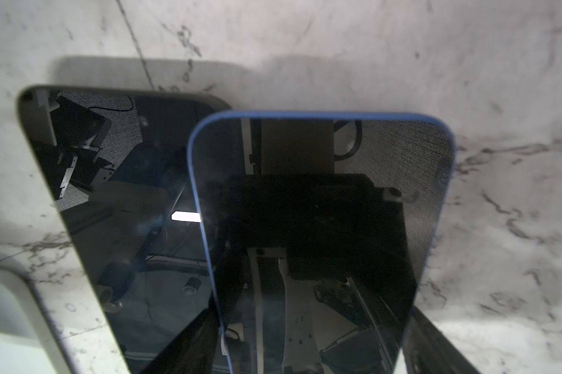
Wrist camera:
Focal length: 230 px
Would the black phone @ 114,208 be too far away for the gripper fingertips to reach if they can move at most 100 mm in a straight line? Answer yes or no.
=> no
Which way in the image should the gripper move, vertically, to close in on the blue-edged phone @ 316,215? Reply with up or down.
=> up
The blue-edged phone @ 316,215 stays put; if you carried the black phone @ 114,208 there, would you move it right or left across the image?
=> right
